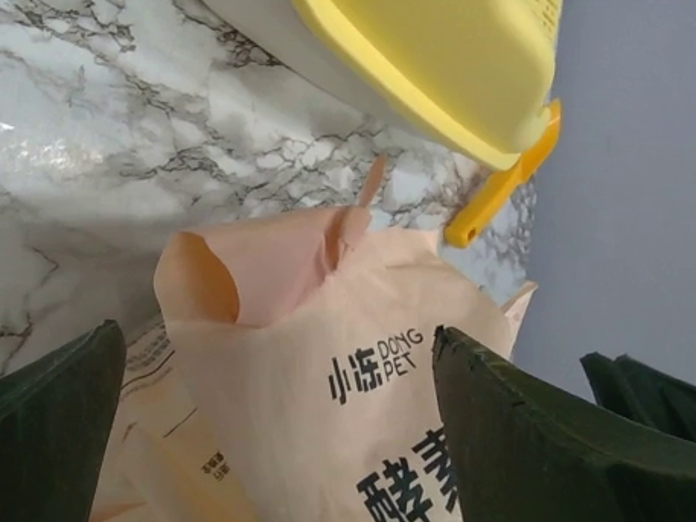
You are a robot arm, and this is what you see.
Query: From the camera, how far is point <114, 347> (millimeters)? No need to be exact. Write numbers in words.
Result: one hundred thirty-seven millimetres
Query: So how far away from us is point <116, 510> in this picture (millimeters)? No need to be exact. Write numbers in words.
Result: one hundred eighty-three millimetres
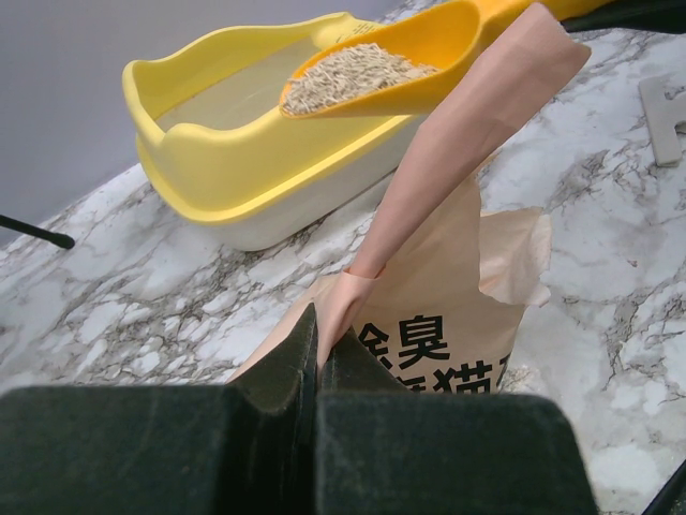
Query: From the camera, how far is point <159, 370> (millimeters)? No need to be exact. Write numbers in words.
Result: four hundred thirteen millimetres
Query: So how far away from us is point <211, 144> in this picture (millimeters)? No need to be exact. Write numbers in words.
Result: three hundred sixty-two millimetres
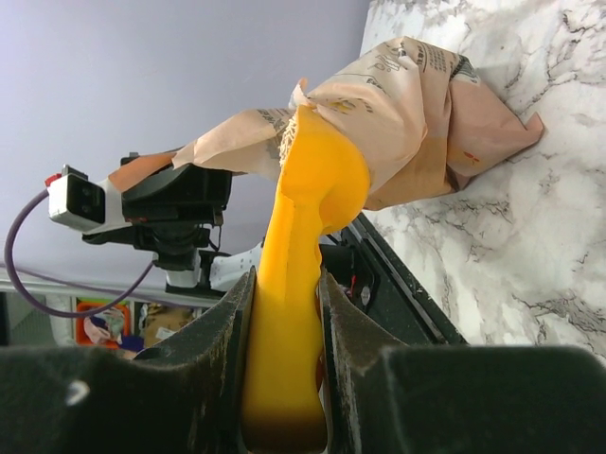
Query: From the camera, how far is point <133, 344> (millimeters)? No need to be exact. Write numbers in words.
Result: two thousand four hundred fourteen millimetres
Query: So how far away from us is point <21, 246> in this picture (millimeters)? No need to be exact. Write numbers in words.
Result: eight hundred four millimetres
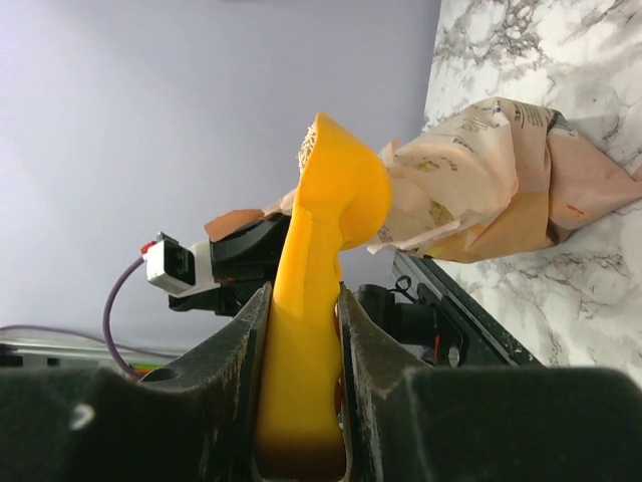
Query: From the camera, how far is point <325, 279> (millimeters)? No need to be exact. Write numbers in words.
Result: one hundred thirty-seven millimetres
Query: So how far away from us is point <446, 208> in this picture (millimeters)? No need to be exact. Write numbers in words.
Result: two hundred seventy-five millimetres
